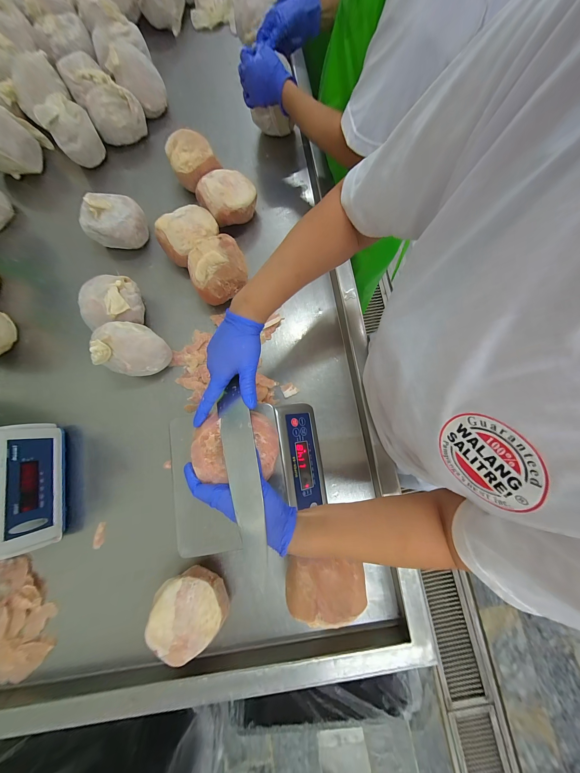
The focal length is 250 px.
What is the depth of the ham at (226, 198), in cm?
61.4
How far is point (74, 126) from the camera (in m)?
0.62
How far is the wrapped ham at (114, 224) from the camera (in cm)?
62.3
